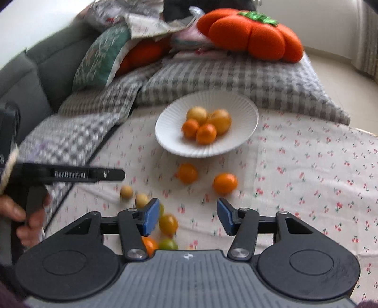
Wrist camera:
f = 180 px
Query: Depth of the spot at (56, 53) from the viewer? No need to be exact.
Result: 605mm
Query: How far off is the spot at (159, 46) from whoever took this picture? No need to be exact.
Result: 588mm
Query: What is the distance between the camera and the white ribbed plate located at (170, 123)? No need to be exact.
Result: 381mm
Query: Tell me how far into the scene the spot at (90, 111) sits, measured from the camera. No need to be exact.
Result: 556mm
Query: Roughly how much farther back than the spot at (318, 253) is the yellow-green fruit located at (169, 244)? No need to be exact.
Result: 177mm
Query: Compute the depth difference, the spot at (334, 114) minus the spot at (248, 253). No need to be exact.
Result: 248mm
